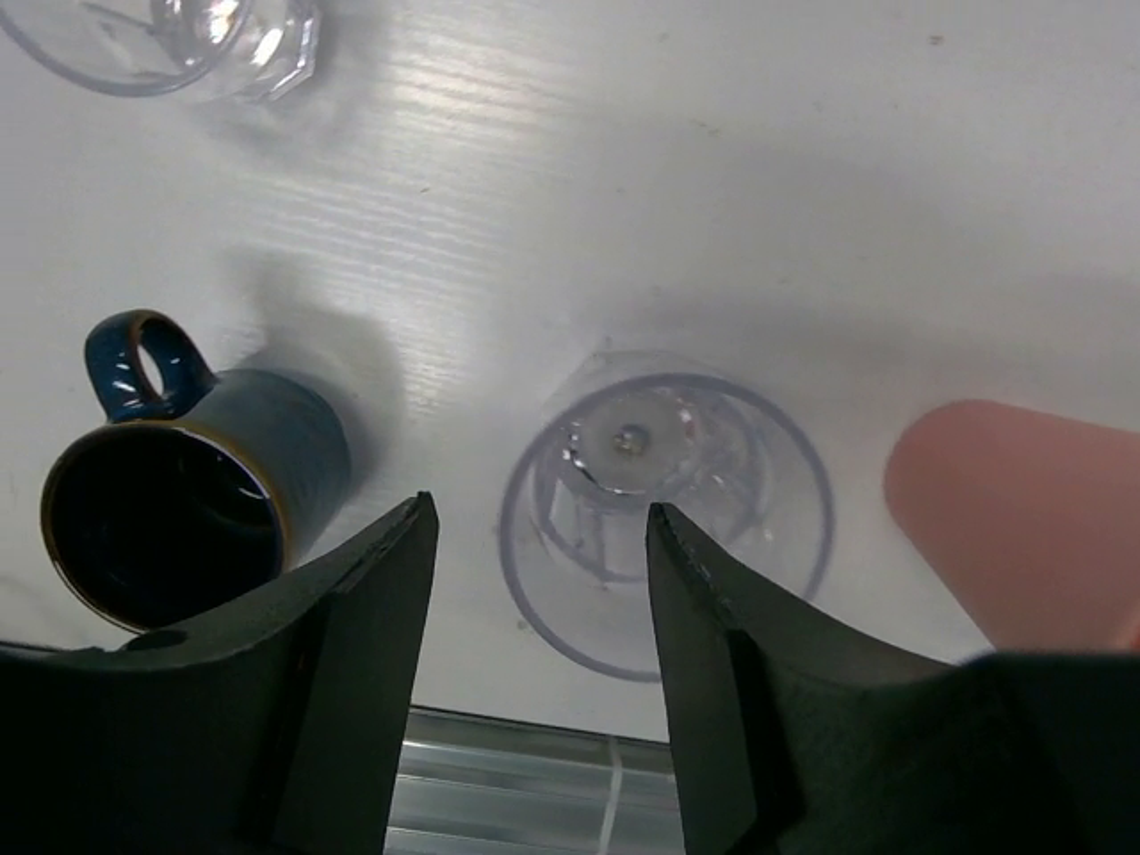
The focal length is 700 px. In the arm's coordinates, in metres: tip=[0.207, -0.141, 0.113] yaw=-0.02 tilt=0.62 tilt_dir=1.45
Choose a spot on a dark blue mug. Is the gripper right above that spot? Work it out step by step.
Dark blue mug: pixel (180, 519)
Spot straight below the gripper: (534, 401)
Offset right in the picture ≈ -0.113 m
Offset up in the picture ≈ -0.029 m
Picture right, in the arm's axes = (cos(yaw), sin(yaw)) = (cos(-0.02), sin(-0.02)) = (1.000, -0.020)
Picture up, in the arm's axes = (-sin(yaw), cos(yaw)) = (0.020, 1.000)
Move = offset right * picture right + offset up * picture up = -0.113 * (1.000, -0.020) + (-0.029) * (0.020, 1.000) = (-0.114, -0.027) m
Target = tip + move = (0.207, -0.141) + (-0.114, -0.027) = (0.093, -0.168) m
Distance to move = sqrt((-0.114)^2 + (-0.027)^2) = 0.117 m
Lined up (within 0.02 m)? 0.117 >= 0.02, so no
